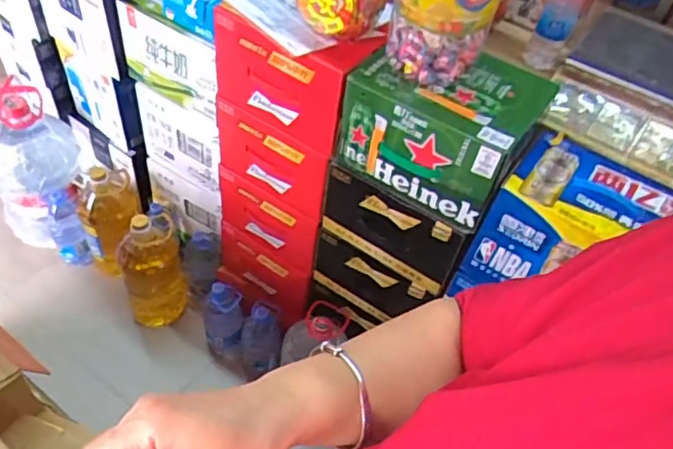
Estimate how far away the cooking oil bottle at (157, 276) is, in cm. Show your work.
Edges: (141, 214), (163, 327)
Physical size ≈ 30.2 cm
Apparent size = √((163 − 141)² + (327 − 214)²) = 115 px
Focal length ≈ 570 px
Distance = focal length × physical size / apparent size = 570 × 30.2 / 115 = 149.7 cm
